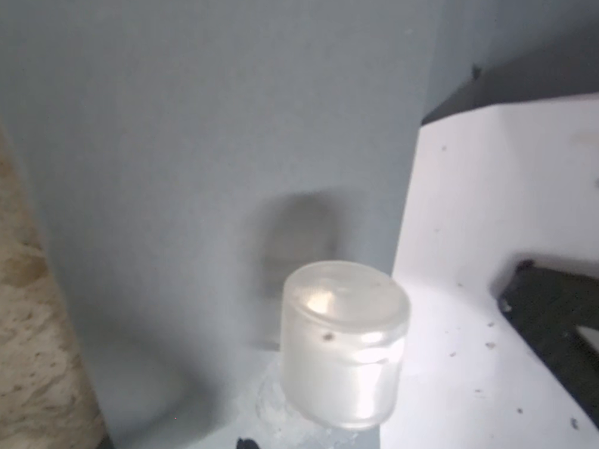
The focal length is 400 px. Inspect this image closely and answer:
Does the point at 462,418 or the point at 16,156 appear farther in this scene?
the point at 462,418

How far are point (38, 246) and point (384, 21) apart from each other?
7.3 cm

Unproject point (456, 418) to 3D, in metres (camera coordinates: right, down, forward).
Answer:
(0.049, 0.061, 0.154)

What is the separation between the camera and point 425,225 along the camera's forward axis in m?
0.114

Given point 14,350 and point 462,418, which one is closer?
point 14,350

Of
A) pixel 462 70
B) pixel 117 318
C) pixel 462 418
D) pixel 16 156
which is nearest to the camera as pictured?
pixel 16 156

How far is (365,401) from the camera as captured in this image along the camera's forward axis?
0.090 meters

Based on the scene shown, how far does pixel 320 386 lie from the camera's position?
0.087m

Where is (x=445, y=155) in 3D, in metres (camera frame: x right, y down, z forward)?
(0.031, -0.015, 0.107)

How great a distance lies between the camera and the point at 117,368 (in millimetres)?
77

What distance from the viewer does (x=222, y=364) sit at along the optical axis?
0.096 metres

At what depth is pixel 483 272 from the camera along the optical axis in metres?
0.123

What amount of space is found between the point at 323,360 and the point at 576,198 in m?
0.063

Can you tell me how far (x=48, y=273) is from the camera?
0.062 m

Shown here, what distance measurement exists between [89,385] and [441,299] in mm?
97

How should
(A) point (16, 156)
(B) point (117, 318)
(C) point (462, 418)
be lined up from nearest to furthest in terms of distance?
(A) point (16, 156)
(B) point (117, 318)
(C) point (462, 418)

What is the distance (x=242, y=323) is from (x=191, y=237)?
0.027m

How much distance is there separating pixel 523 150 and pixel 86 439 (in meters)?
0.113

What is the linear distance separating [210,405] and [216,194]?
0.175ft

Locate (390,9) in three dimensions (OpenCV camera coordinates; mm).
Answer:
(15, -37, 82)

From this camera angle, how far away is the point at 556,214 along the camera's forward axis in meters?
0.109

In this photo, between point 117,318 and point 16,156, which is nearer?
point 16,156

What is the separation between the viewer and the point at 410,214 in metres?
0.111
